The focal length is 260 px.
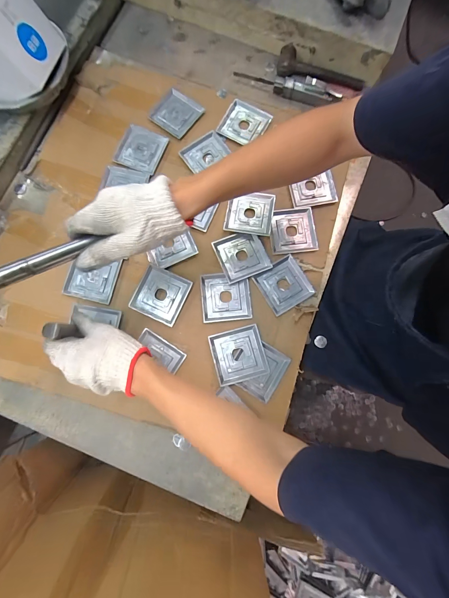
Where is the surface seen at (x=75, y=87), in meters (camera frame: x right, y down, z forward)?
(-0.319, -0.453, 0.560)

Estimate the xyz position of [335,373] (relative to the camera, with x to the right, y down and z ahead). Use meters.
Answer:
(0.215, 0.144, 0.505)

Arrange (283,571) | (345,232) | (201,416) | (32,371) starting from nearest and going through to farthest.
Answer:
(201,416), (32,371), (345,232), (283,571)

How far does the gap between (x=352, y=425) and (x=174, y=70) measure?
135.2cm

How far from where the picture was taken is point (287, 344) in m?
0.48

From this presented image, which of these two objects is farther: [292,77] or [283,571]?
[283,571]

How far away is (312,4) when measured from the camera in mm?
499

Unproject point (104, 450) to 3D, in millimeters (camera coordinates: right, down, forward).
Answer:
(-206, 262, 452)

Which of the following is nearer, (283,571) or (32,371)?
(32,371)

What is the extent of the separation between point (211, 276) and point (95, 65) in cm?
53.8

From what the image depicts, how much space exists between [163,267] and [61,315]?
8.04 inches

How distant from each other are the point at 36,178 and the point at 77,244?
0.37 meters

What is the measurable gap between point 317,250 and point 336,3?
1.528ft

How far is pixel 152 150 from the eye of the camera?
0.53 metres

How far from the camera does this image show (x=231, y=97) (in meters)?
0.56

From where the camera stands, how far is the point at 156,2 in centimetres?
59.3

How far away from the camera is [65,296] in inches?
18.93

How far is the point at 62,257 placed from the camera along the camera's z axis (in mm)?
283

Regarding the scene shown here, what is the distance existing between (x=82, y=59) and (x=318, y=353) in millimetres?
794

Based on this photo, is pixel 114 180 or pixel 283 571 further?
pixel 283 571

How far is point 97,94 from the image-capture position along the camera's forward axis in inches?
21.83

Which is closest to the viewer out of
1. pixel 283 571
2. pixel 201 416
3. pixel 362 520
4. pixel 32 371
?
pixel 362 520

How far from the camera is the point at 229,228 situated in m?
0.50
